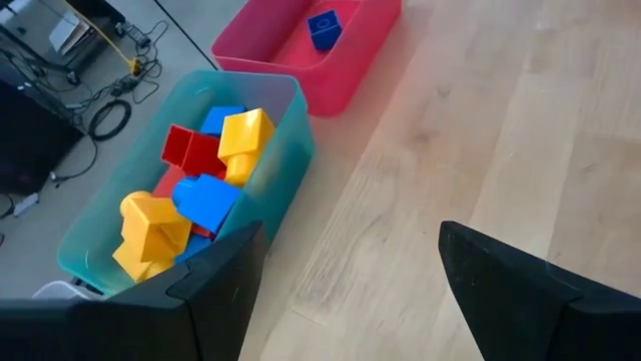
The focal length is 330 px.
What horizontal direction, left or right, takes the small blue cube @ [324, 24] to the blue block @ [205, 205] in this picture? Return JSON.
Answer:
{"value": "left"}
Along the camera's depth axis, is the small blue cube @ [324, 24] farther or closer than the blue block @ [205, 205]? Return JSON.
Answer:
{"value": "farther"}
To head to the small blue cube @ [324, 24], should the blue block @ [205, 205] move down or up in the image? Return JSON.
Answer:
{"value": "up"}
